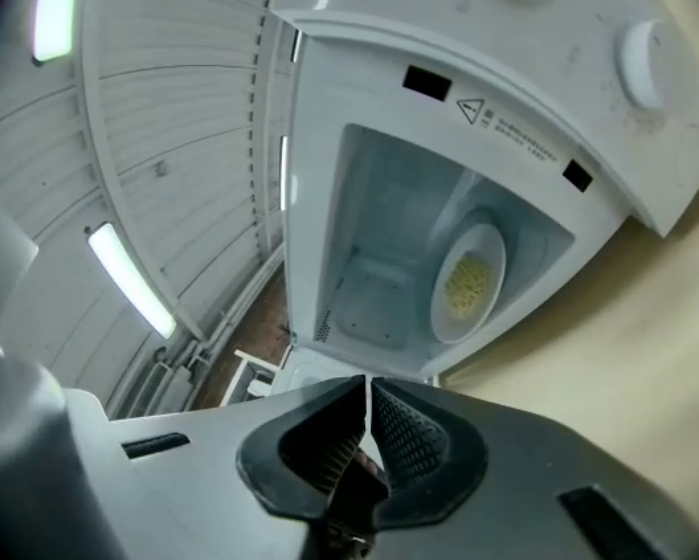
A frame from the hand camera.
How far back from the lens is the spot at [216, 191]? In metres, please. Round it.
Roughly 2.25 metres.
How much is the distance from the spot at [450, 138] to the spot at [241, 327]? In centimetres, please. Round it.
Roughly 323 centimetres.
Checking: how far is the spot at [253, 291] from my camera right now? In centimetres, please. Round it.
Roughly 294 centimetres.
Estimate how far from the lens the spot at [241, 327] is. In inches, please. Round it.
Roughly 109 inches.
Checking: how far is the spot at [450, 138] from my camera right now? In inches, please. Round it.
Roughly 3 inches.
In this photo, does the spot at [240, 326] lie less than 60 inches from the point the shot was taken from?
Nope.
